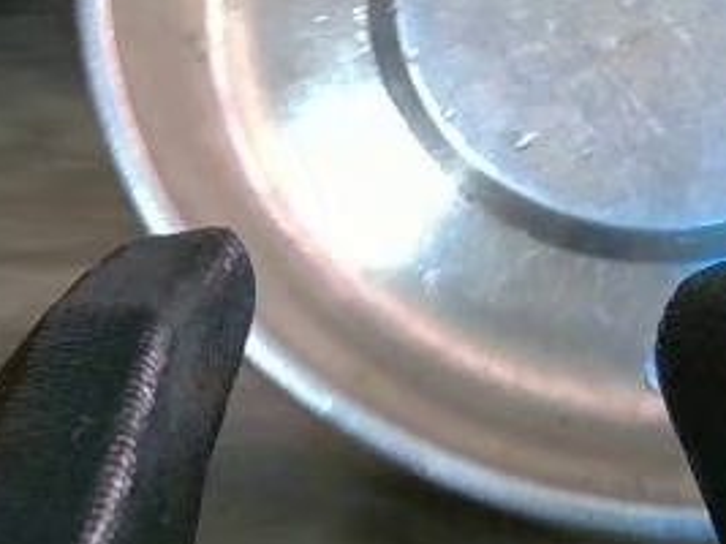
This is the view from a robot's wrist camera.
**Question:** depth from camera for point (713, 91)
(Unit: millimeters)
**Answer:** Roughly 173 mm.

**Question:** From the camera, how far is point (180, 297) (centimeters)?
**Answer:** 8.4 cm from the camera.

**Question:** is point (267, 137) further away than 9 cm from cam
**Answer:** yes

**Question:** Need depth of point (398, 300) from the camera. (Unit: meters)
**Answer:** It's roughly 0.179 m from the lens.

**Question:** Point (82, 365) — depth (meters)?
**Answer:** It's about 0.073 m away.

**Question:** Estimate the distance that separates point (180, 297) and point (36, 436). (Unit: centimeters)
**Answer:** Best guess: 1.9 cm.

